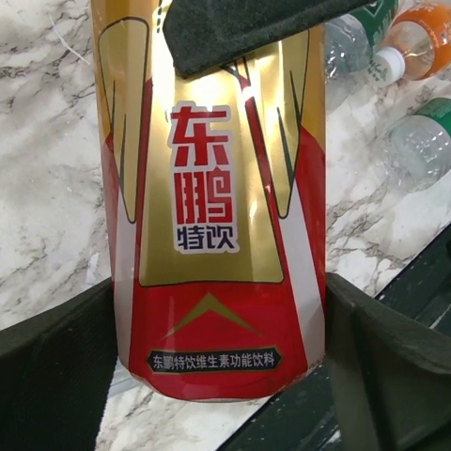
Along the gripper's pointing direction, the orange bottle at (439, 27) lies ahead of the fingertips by twenty-seven centimetres.
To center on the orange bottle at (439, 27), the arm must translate right.
